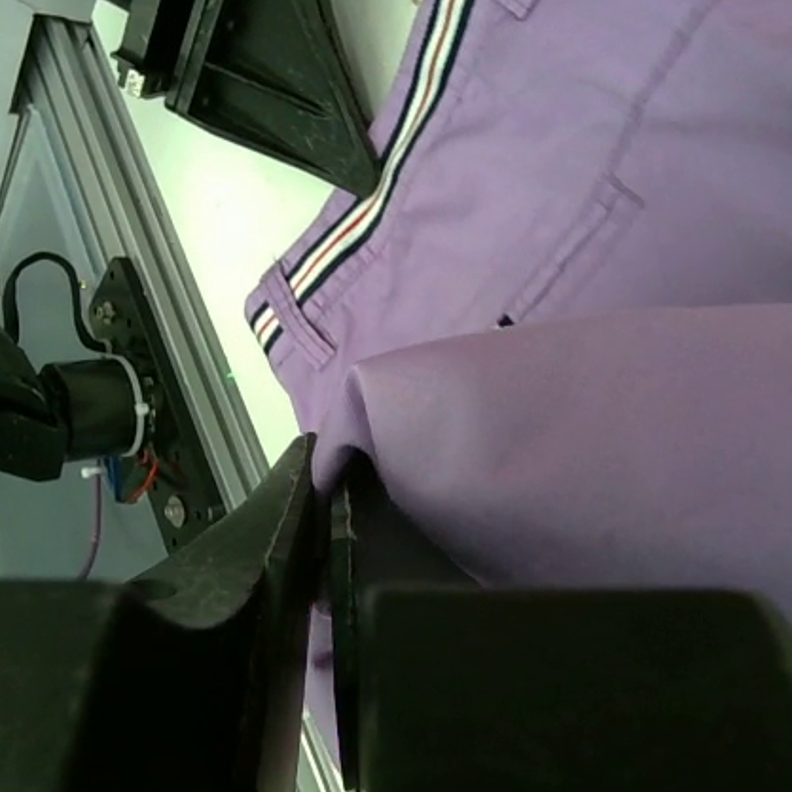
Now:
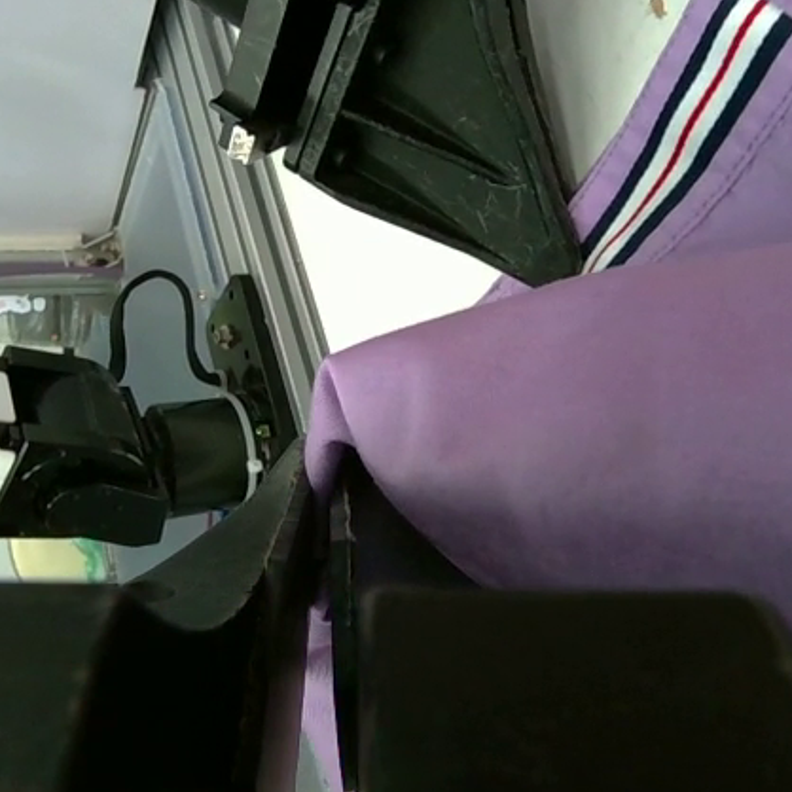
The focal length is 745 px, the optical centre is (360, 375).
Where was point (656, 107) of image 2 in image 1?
[414, 55]
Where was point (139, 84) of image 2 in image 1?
[12, 110]
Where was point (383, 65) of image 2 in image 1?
[233, 32]
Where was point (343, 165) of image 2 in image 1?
[208, 107]
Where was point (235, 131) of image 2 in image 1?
[130, 73]
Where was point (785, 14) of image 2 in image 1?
out of view
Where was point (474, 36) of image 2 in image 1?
[294, 9]
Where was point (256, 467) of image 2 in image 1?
[143, 409]
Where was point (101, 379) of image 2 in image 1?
[2, 335]
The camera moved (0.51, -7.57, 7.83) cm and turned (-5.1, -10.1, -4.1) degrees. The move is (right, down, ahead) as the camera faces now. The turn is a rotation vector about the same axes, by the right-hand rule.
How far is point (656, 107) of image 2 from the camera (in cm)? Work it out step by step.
Same point in image 1: (414, 55)
Lens distortion: small
With the camera's turn undone = (414, 55) rotated by (5.1, 10.1, 4.1) degrees = (582, -29)
Disparity in y = -29 - 107 = -136 px
Pixels from centre = -29 - 375 = -404 px
Depth = (focal length * move down - pixels from centre * move ahead) / disparity = (745 * (-7.57) - (-404) * 7.83) / (-136) = (-5639.65 - (-3163.32)) / (-136) = -2476.33 / (-136) = 18.2 cm
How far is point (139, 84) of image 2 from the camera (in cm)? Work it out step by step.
Same point in image 1: (12, 110)
Lens distortion: small
With the camera's turn undone = (12, 110) rotated by (5.1, 10.1, 4.1) degrees = (173, 32)
Disparity in y = 32 - 84 = -52 px
Pixels from centre = 32 - 375 = -343 px
Depth = (focal length * move down - pixels from centre * move ahead) / disparity = (745 * (-7.57) - (-343) * 7.83) / (-52) = (-5639.65 - (-2685.69)) / (-52) = -2953.96 / (-52) = 56.8 cm
